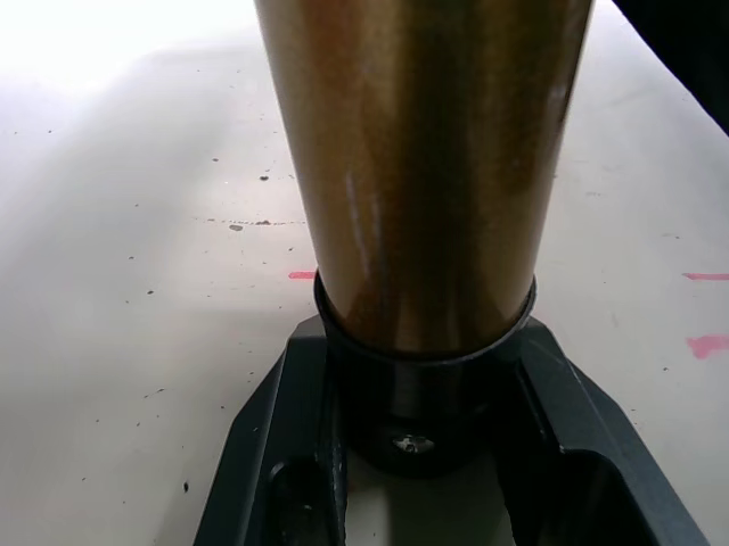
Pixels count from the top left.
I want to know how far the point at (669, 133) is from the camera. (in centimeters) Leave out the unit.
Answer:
14.3
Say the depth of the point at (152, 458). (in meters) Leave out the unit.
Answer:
0.084
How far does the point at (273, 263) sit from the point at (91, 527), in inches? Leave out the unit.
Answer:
2.6
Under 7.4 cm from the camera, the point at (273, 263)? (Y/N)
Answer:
N
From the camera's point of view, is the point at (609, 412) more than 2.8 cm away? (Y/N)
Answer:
Y
